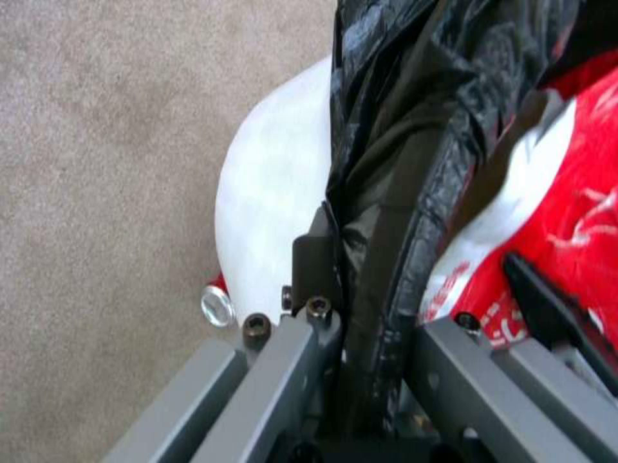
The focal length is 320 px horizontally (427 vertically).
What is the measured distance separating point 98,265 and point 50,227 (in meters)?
0.06

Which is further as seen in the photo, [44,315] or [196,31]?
[196,31]

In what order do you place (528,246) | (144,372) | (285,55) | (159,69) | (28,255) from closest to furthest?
(528,246) < (28,255) < (144,372) < (159,69) < (285,55)

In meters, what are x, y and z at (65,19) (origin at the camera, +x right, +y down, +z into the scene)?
(-0.303, -0.199, 0.390)

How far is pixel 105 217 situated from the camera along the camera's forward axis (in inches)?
15.60

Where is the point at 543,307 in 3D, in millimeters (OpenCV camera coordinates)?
(98, 24, 130)

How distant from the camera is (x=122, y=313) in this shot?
0.40 metres

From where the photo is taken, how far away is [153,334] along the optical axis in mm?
414

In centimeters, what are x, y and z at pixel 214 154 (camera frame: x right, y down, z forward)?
(-14.7, -9.1, 49.5)

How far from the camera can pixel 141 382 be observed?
0.40 meters

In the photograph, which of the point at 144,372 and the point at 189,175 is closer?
the point at 144,372

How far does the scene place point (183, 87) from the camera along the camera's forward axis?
474mm

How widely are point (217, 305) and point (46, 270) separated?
0.20 meters

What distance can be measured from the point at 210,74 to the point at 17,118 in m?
0.25

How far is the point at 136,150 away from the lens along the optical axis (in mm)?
428

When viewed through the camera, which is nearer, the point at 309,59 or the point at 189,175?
the point at 189,175

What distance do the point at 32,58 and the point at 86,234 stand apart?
0.17 m

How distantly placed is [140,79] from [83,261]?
0.657 feet

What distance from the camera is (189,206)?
465 mm

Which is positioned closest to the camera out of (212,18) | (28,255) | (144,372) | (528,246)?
(528,246)

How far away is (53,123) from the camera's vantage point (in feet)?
1.22

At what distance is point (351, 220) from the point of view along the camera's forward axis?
113 mm

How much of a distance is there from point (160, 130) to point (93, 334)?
0.22 m
